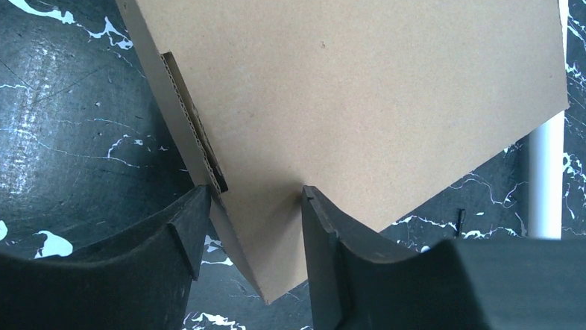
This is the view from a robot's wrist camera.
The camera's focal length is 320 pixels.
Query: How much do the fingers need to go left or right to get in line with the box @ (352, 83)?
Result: 4.7 centimeters to the right
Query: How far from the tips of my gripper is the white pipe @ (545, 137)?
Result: about 30.2 centimeters
